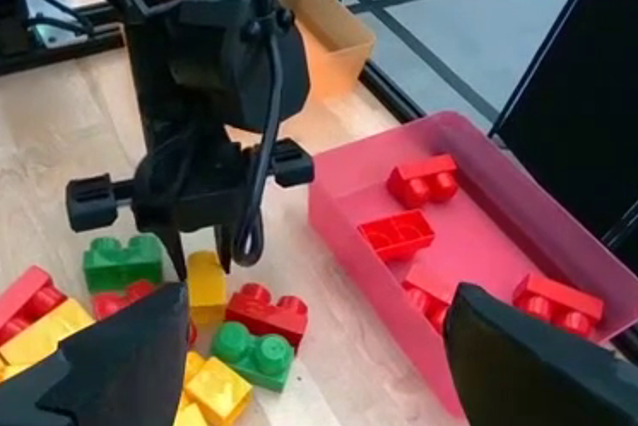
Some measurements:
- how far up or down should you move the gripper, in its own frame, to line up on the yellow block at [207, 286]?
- Move the gripper 158 millimetres down.
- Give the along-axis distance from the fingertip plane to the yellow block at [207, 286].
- About 294 millimetres, forward only.
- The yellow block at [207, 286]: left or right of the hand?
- The answer is left.
